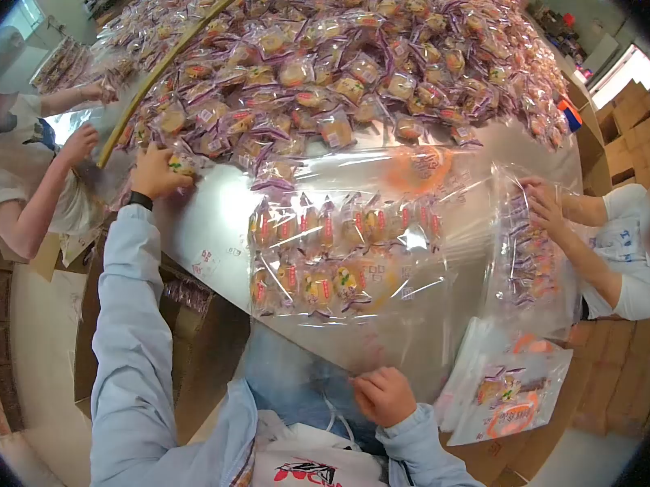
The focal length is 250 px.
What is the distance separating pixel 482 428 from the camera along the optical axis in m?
0.358

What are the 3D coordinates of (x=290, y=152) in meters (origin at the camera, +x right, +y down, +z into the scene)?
(-0.061, -0.162, 0.423)

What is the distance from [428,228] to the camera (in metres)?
0.400

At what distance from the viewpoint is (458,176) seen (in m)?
0.471

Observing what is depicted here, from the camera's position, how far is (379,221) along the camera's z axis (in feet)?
1.274

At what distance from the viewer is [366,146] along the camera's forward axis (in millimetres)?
488

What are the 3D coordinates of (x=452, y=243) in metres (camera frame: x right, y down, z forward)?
(0.245, 0.000, 0.439)

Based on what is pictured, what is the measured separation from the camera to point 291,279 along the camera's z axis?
1.191ft

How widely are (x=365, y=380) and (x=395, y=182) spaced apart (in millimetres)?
375

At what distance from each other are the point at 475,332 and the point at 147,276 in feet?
1.894

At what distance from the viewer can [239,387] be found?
412mm

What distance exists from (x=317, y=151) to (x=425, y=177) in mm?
224

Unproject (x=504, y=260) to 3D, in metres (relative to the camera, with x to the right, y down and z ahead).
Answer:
(0.410, 0.040, 0.463)

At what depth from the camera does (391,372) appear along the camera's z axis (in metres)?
0.355

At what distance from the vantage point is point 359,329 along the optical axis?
41.7cm
